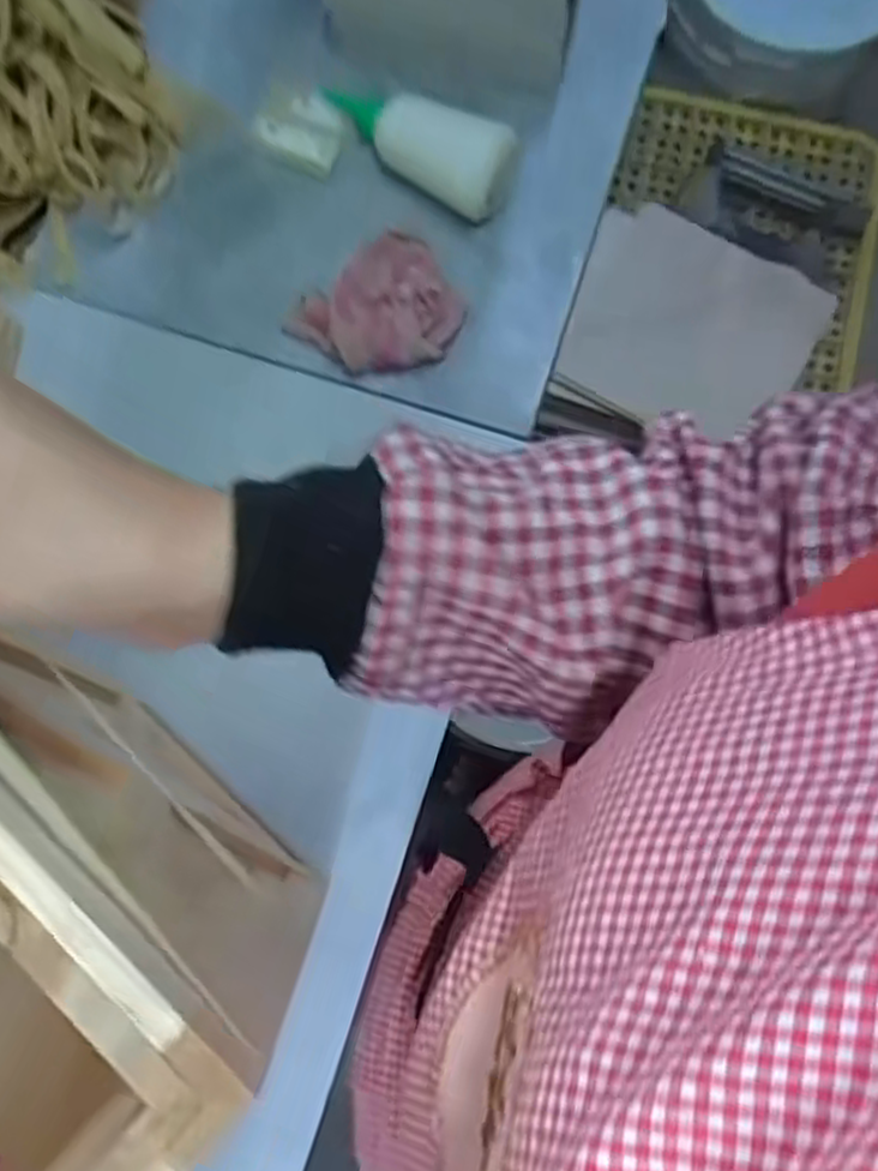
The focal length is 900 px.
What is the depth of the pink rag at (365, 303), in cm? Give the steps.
Opposite edges: (307, 343), (426, 242)
True size ~ 11.4 cm
Size in pixels = sqrt((426 - 307)**2 + (343 - 242)**2) = 156 px
Depth = focal length * true size / size in pixels = 900 * 11.4 / 156 = 65.8 cm
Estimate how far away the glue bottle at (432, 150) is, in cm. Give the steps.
Opposite edges: (323, 94), (516, 159)
True size ~ 15.0 cm
Size in pixels = sqrt((516 - 323)**2 + (159 - 94)**2) = 204 px
Depth = focal length * true size / size in pixels = 900 * 15.0 / 204 = 66.2 cm
